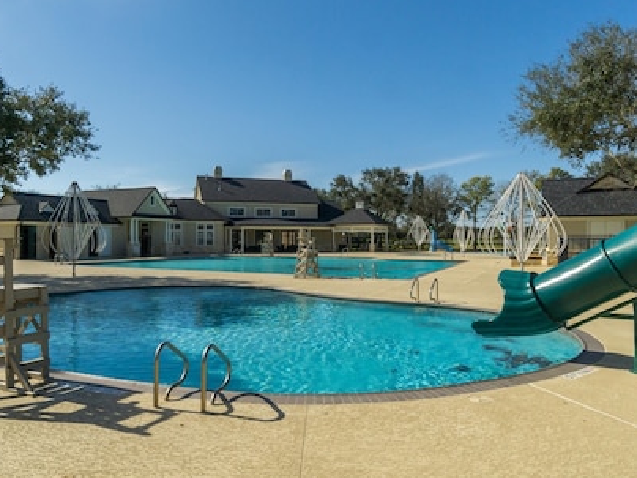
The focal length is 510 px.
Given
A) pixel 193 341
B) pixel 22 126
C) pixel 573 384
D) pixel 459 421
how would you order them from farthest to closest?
pixel 22 126 → pixel 193 341 → pixel 573 384 → pixel 459 421

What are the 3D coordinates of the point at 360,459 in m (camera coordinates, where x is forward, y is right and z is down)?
(3.97, 0.33, 1.75)

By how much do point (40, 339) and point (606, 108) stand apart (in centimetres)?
2094

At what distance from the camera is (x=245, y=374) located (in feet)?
27.0

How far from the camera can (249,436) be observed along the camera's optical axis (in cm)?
443

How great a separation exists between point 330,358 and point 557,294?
4109 mm

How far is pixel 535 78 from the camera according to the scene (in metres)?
21.9

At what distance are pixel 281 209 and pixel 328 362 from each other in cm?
4125

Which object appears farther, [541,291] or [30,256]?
[30,256]

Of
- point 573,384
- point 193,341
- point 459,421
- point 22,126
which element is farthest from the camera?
point 22,126

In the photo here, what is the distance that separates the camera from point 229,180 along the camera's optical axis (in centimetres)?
5084

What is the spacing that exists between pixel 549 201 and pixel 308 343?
1313 inches

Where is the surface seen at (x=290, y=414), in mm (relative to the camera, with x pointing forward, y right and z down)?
(5060, -282, 1773)

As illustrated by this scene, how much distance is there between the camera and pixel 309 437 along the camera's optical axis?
4.43 m

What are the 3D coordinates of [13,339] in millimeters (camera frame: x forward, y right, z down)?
(5447, -3352, 1111)

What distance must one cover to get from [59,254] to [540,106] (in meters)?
26.2

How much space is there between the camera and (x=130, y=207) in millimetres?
37911

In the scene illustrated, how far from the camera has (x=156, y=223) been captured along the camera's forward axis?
39909mm

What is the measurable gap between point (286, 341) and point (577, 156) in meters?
18.2

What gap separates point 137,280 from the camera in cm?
1962

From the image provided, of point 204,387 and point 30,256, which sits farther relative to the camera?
point 30,256

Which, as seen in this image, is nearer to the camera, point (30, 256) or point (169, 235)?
point (30, 256)

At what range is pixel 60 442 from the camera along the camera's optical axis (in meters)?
4.19
